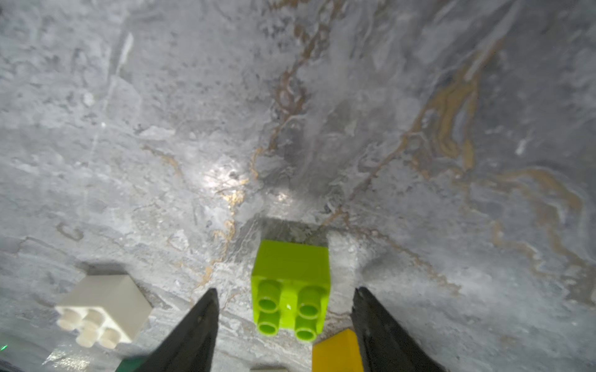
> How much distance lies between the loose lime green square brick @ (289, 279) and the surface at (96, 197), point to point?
3.9 in.
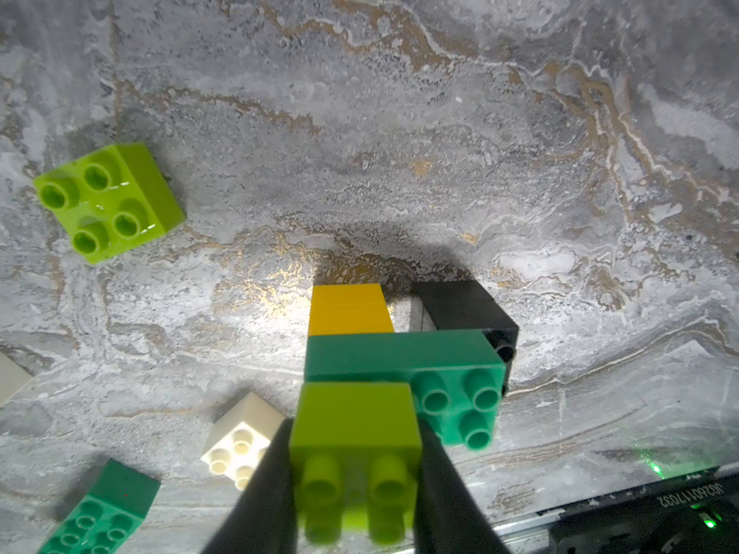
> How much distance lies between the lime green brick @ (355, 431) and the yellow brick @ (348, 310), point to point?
2.1 in.
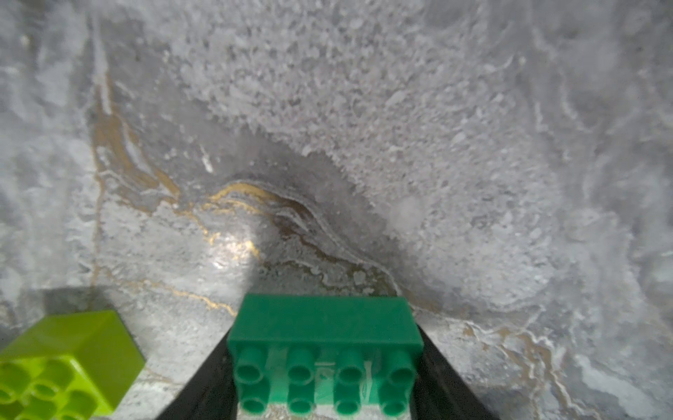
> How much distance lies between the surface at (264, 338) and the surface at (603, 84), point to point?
4.7 in.
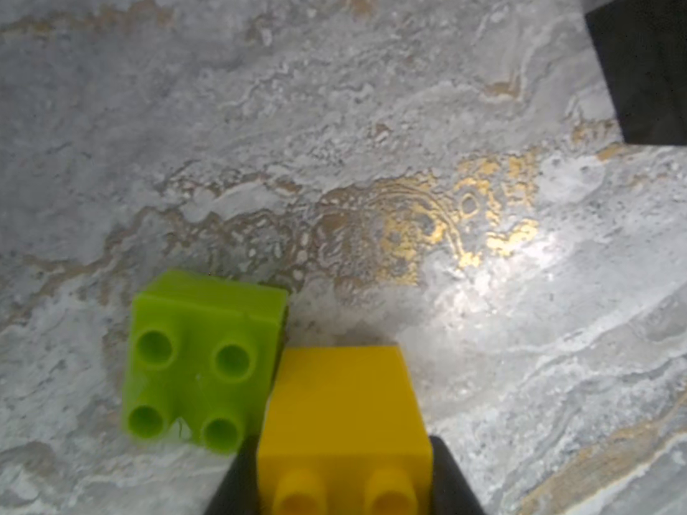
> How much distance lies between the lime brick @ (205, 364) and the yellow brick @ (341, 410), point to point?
1.1 in.
